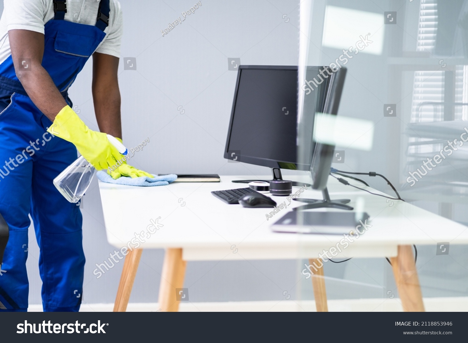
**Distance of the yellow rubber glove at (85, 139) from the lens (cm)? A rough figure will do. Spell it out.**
two hundred twenty-two centimetres

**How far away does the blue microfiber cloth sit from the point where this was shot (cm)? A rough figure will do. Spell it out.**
two hundred thirty-nine centimetres

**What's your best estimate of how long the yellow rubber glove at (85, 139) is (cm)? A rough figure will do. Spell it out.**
twenty-six centimetres

